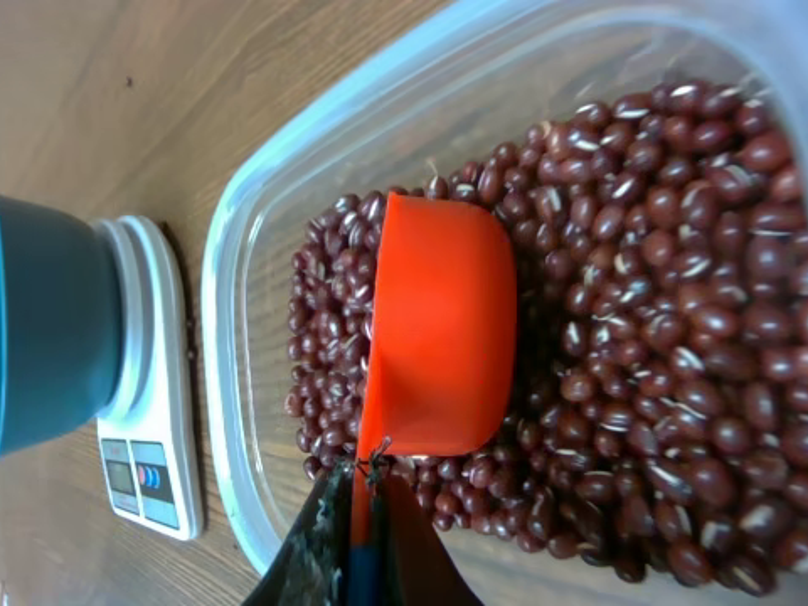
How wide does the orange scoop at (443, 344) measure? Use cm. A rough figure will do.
about 3 cm

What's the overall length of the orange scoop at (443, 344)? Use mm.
about 54 mm

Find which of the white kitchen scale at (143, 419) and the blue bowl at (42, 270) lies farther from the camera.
the white kitchen scale

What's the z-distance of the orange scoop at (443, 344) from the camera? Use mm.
about 107 mm

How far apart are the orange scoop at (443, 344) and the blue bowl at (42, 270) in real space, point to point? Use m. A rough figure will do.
about 0.28 m

